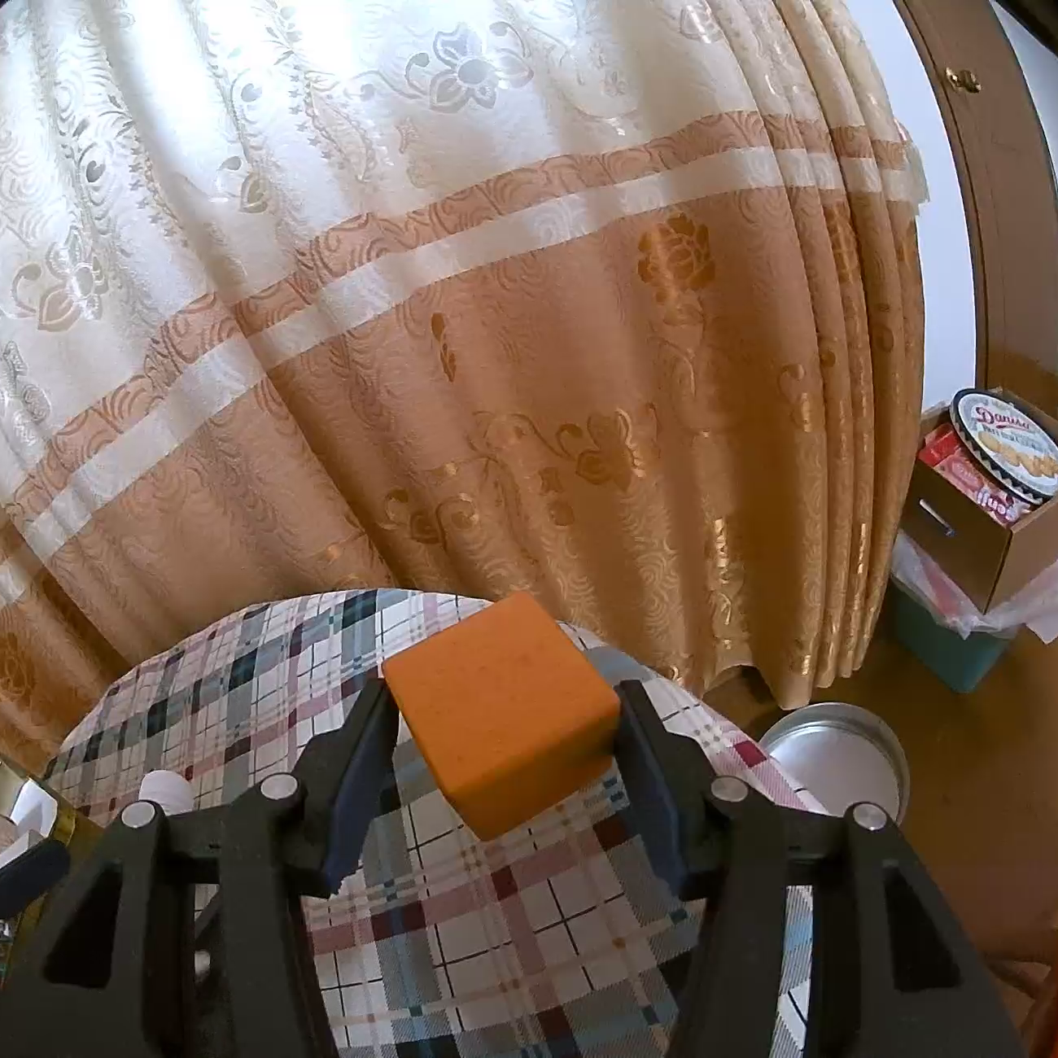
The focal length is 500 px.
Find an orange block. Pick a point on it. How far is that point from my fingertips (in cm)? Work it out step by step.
Where the fingertips would meet: pixel (504, 698), depth ≈ 12.9 cm
Orange block: pixel (510, 718), depth ≈ 9.5 cm
Forward = object depth - fingertip depth = 9.5 - 12.9 = -3.4 cm
Right of the fingertips ≈ 0.1 cm
Down from the fingertips ≈ -0.6 cm
Total distance = sqrt(forward^2 + right^2 + down^2) = sqrt((-3.4)^2 + 0.1^2 + (-0.6)^2) = 3.5 cm
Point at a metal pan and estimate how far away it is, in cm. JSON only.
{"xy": [836, 747], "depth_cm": 58.2}
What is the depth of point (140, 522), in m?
0.290
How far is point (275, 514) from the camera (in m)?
0.298
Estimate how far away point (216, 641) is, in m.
0.289
